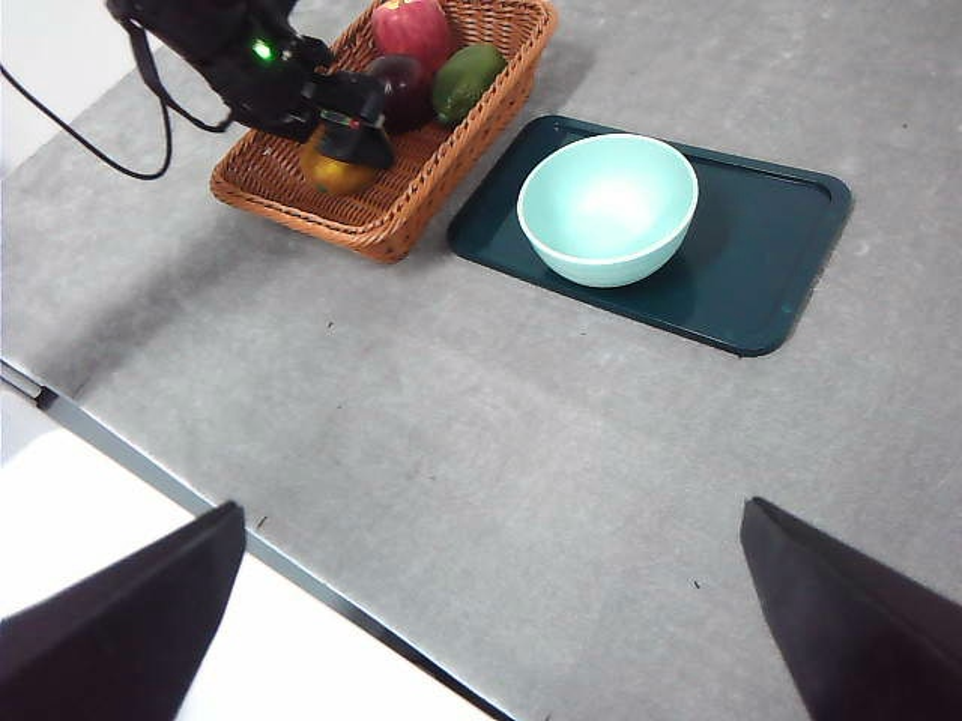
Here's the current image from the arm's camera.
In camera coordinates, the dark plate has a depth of 45.8 cm.
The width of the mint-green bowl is 12.0 cm.
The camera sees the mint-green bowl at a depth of 50.7 cm.
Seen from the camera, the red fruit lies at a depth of 59.1 cm.
